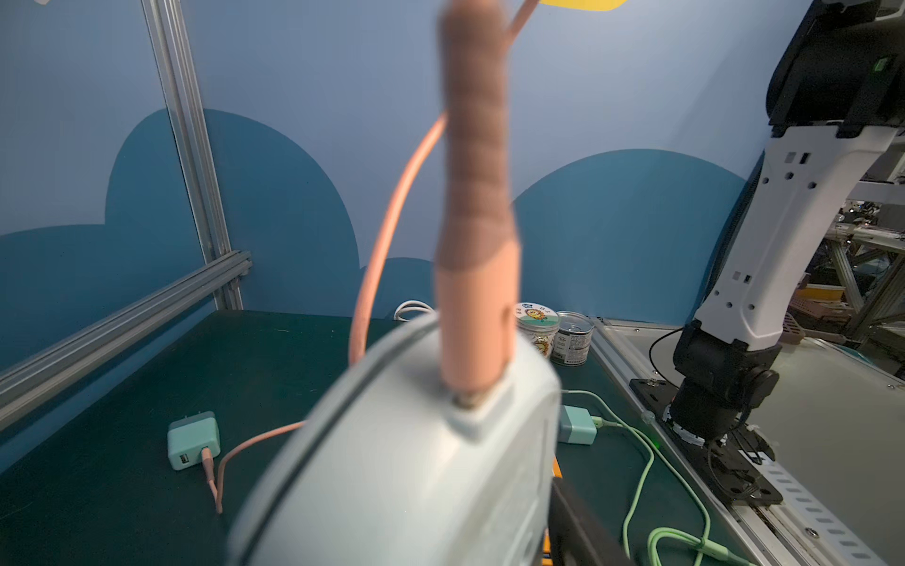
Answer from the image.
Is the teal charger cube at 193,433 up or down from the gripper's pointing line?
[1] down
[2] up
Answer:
1
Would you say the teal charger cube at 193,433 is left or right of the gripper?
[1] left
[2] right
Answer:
1
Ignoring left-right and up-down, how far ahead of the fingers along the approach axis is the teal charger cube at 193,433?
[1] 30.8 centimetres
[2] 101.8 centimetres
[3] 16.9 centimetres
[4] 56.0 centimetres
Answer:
3
